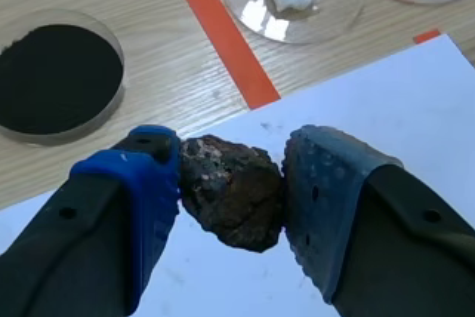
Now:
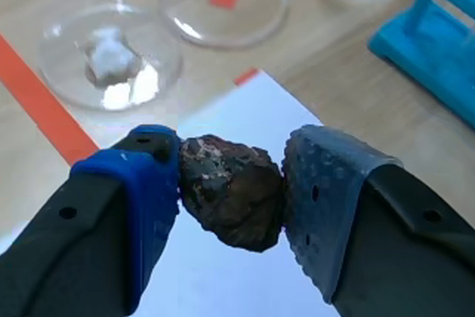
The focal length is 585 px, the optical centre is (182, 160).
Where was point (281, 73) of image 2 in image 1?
[465, 39]
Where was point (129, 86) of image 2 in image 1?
[308, 23]
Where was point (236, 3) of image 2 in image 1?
out of view
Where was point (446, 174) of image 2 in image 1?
out of view
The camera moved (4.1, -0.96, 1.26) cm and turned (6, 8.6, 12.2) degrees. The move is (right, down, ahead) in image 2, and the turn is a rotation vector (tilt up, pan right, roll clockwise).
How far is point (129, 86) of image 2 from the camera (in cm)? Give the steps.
Same point in image 1: (308, 23)
Lens distortion: small
Corrected for the turn = (308, 23) rotated by (-6, -8.6, -12.2) degrees = (193, 74)
Disparity in x = 193 - 129 = 64 px
Pixels from centre = 193 - 182 = 11 px
Depth = (focal length · move right - pixels from centre · move ahead) / disparity = (585 · 4.1 - 11 · 1.26) / 64 = (2398.5 - 13.86) / 64 = 2384.64 / 64 = 37.3 cm
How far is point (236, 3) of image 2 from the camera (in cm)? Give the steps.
Same point in image 1: out of view, so can't triangulate
Depth ≈ 41.6 cm
